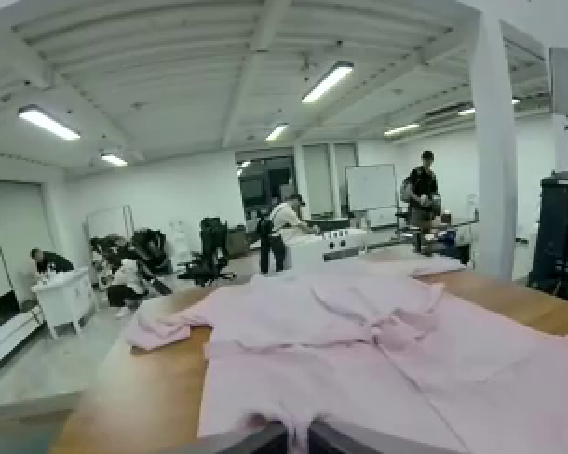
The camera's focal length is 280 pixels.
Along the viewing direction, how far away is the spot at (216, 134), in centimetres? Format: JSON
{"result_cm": 534.5}

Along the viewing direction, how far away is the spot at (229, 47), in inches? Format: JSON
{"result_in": 106.6}

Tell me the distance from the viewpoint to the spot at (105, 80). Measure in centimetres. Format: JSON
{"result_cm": 268.0}

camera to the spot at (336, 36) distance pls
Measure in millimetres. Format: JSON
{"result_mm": 2737}

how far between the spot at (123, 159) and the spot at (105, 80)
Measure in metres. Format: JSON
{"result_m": 2.652}

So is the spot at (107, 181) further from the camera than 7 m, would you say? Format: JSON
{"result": false}

